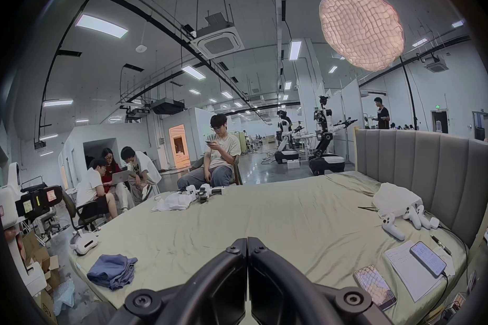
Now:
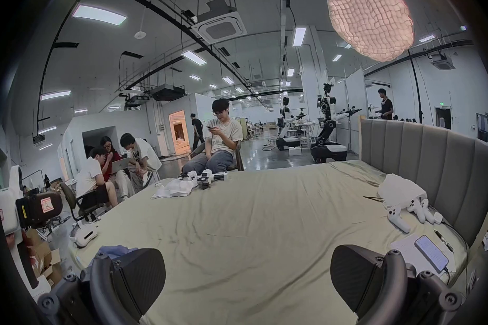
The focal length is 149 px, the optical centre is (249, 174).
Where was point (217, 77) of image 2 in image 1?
[216, 92]
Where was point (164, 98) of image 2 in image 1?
[164, 112]
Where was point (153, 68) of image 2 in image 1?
[154, 81]
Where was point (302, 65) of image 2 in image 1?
[299, 78]
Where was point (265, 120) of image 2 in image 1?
[264, 134]
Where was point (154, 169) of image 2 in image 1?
[153, 182]
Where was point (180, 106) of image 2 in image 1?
[180, 119]
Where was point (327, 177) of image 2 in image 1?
[322, 189]
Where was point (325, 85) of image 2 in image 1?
[321, 97]
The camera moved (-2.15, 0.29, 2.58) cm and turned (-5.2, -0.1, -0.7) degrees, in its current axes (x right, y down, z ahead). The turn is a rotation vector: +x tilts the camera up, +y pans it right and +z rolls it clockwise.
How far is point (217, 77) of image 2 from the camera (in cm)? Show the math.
In image 1: (216, 92)
Lens distortion: too large to triangulate
Estimated depth: about 697.6 cm
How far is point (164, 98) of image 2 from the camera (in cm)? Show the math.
In image 1: (164, 112)
Lens distortion: too large to triangulate
Estimated depth: about 627.1 cm
